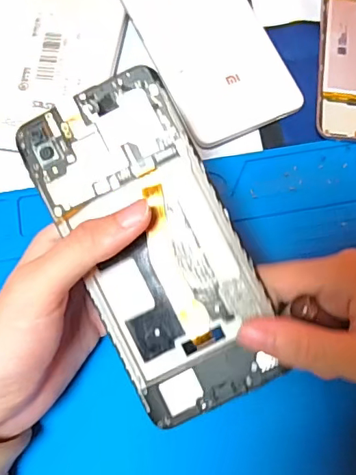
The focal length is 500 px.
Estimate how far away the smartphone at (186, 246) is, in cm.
22.1
